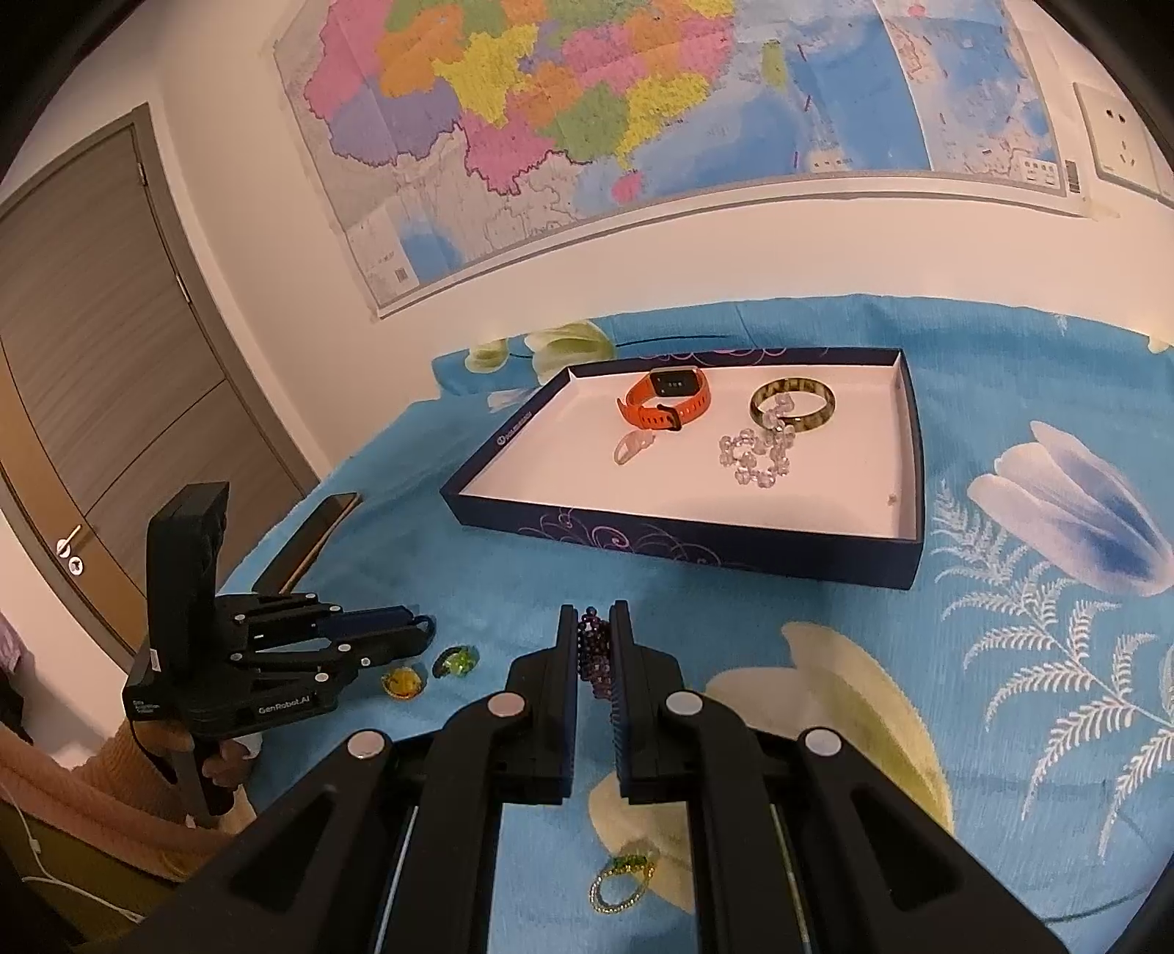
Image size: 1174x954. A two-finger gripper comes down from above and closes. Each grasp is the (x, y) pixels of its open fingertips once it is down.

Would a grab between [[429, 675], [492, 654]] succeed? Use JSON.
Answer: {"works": true}

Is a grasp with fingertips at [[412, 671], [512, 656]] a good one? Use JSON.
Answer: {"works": false, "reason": "blocked"}

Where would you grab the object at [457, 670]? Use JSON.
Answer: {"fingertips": [[457, 644], [463, 692]]}

